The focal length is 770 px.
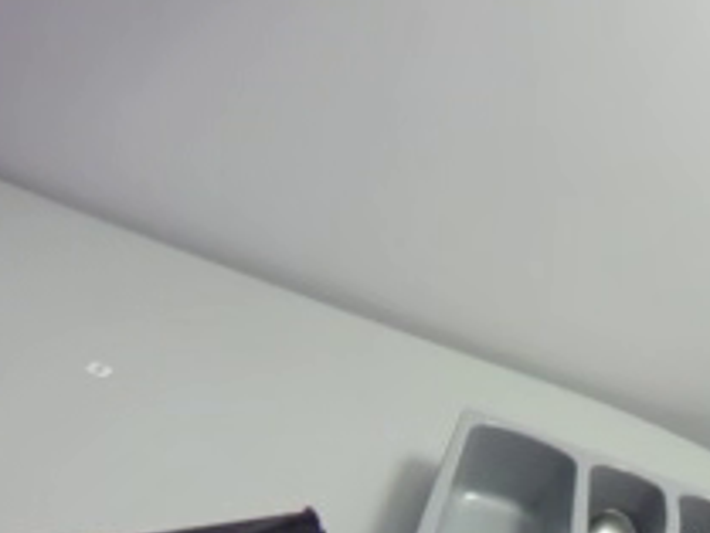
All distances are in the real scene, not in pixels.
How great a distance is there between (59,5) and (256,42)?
254mm

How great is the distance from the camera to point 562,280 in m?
0.725

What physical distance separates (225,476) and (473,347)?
36.2 centimetres

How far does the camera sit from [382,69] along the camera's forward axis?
716mm

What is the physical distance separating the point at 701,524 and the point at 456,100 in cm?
43.2

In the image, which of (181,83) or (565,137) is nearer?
(565,137)

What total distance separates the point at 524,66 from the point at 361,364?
0.306 metres

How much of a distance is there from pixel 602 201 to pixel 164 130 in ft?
1.483

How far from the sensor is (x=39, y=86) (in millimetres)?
821

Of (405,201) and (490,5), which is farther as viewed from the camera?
(405,201)

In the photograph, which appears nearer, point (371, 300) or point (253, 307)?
point (253, 307)

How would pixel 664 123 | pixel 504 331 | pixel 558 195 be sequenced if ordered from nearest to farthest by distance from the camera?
1. pixel 664 123
2. pixel 558 195
3. pixel 504 331

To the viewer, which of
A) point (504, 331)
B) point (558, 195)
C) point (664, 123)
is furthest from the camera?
point (504, 331)

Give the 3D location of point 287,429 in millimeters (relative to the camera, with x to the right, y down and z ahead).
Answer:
(-51, 114, 544)

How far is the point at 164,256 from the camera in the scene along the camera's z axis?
2.557ft

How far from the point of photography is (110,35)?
782mm

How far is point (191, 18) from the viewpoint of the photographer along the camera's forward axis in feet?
2.470

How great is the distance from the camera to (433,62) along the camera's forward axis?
70.1 cm

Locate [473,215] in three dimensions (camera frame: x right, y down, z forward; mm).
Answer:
(112, -49, 731)

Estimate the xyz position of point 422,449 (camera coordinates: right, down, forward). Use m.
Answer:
(0.048, 0.136, 0.565)

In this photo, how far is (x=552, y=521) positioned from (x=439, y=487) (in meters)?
0.100

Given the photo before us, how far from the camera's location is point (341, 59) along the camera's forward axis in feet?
2.373

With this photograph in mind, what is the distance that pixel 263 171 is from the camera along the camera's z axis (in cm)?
77.5
